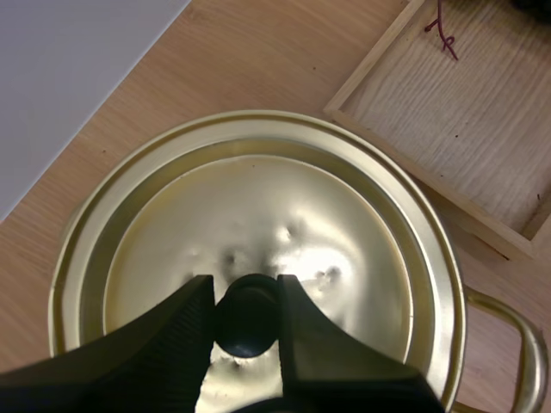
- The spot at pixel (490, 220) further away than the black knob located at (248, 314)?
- yes
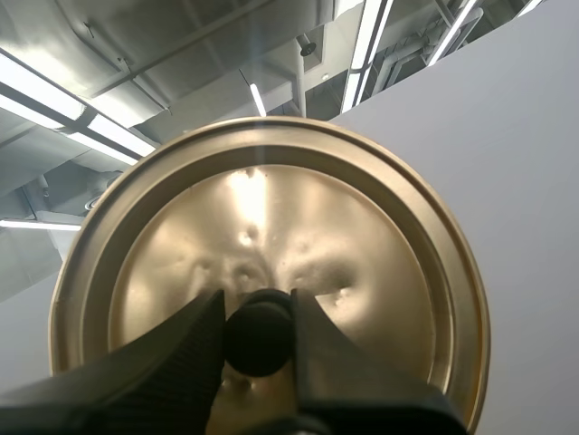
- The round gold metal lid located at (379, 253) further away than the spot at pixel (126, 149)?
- no
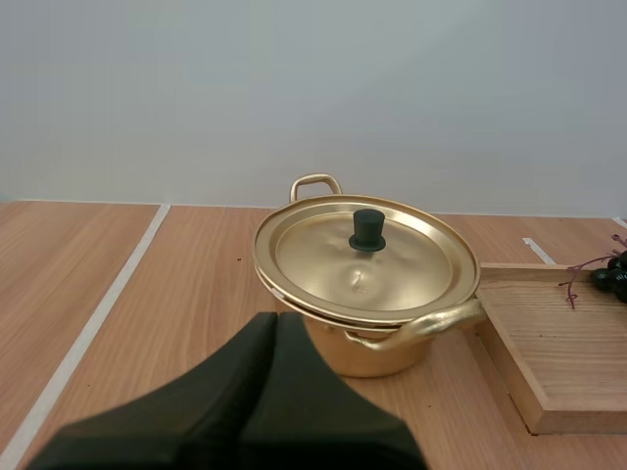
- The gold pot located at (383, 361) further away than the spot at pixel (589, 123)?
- no
